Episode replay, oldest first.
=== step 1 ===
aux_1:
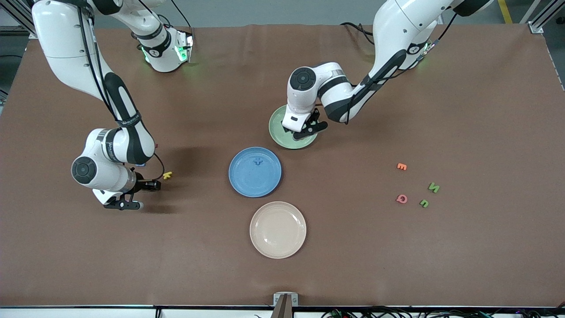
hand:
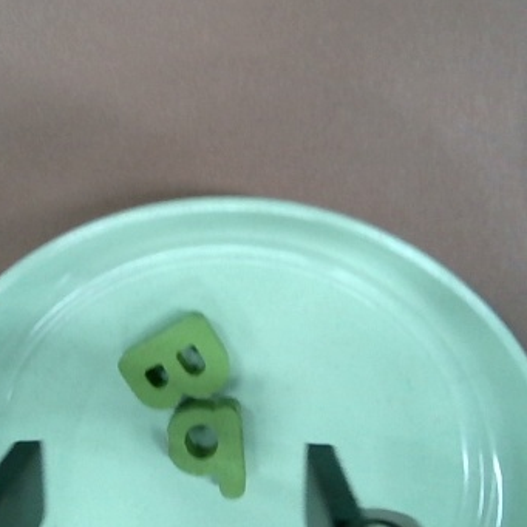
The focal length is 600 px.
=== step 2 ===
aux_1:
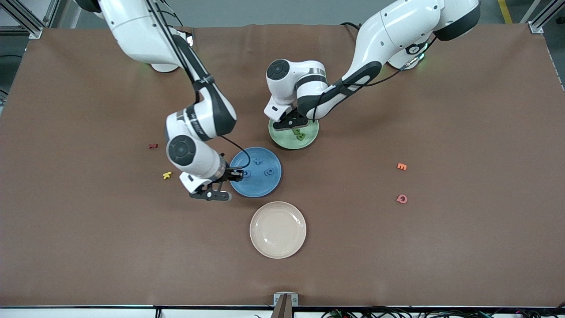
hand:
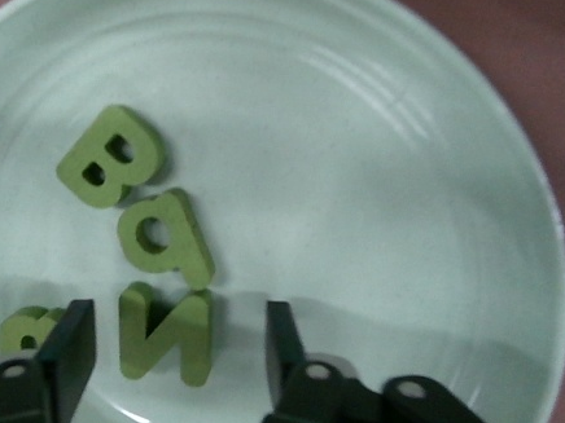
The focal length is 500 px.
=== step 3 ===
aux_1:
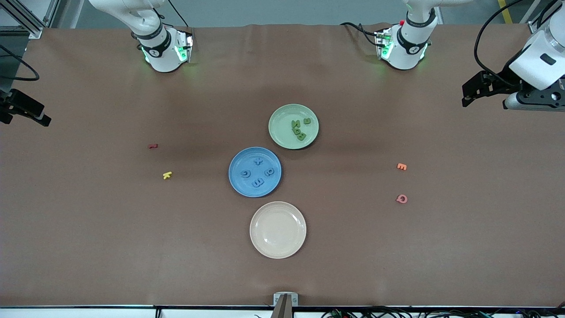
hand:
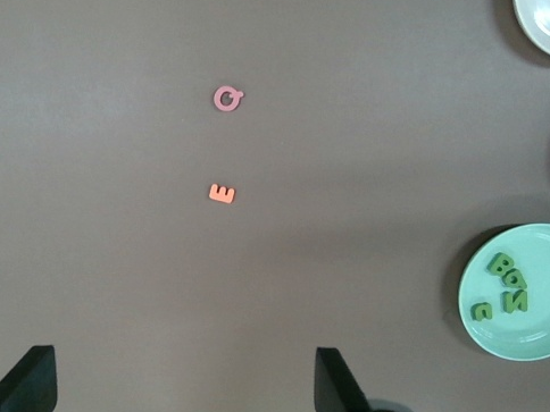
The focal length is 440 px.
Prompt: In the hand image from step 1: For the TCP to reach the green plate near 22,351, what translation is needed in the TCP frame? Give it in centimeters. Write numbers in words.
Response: Left: five centimetres, up: three centimetres, forward: three centimetres

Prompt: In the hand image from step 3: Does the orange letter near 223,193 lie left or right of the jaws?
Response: Right

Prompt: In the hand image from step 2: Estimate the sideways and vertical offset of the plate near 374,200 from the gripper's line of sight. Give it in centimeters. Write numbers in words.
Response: Right: six centimetres, up: five centimetres

